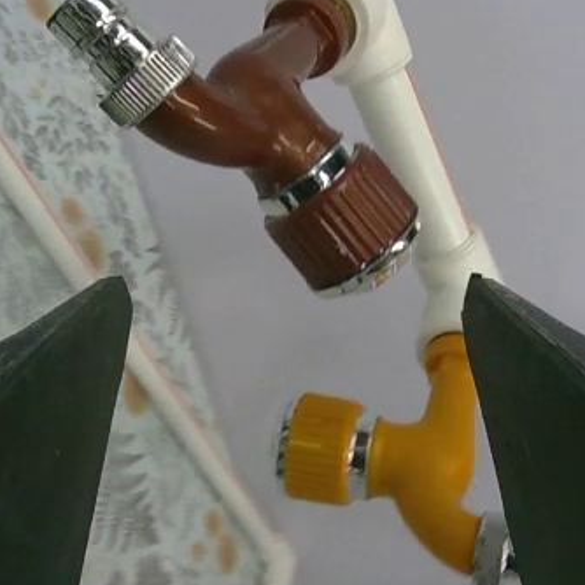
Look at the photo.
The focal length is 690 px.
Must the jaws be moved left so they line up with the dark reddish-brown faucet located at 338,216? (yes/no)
No.
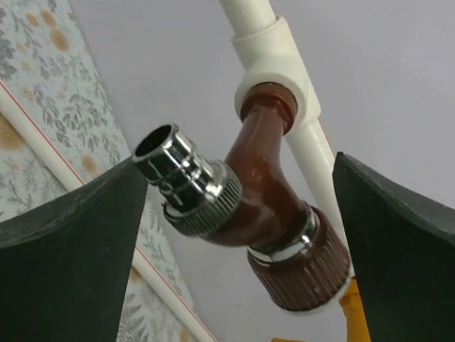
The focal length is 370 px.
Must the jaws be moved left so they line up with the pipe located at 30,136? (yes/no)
Yes.
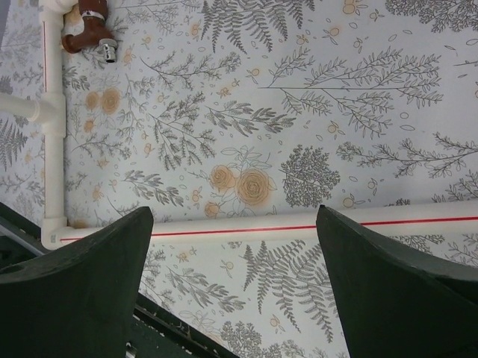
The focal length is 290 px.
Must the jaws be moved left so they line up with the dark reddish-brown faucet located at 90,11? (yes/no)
Yes.
